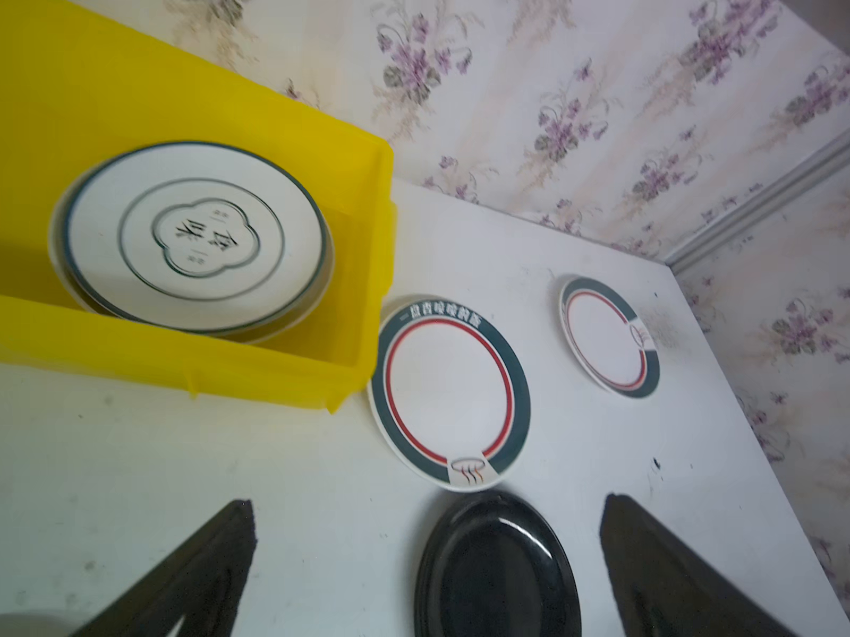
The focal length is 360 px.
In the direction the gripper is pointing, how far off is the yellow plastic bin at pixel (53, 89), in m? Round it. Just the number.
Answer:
0.29
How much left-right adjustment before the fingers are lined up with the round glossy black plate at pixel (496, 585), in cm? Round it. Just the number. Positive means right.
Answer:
6
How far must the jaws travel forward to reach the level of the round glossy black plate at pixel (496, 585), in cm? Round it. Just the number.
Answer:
11
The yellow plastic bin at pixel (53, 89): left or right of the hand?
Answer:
left
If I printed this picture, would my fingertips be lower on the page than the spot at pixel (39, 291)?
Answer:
yes
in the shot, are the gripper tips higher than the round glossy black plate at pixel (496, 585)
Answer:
yes
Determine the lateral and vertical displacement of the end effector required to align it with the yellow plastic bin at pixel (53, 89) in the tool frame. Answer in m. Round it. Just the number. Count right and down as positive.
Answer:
(-0.32, -0.11)
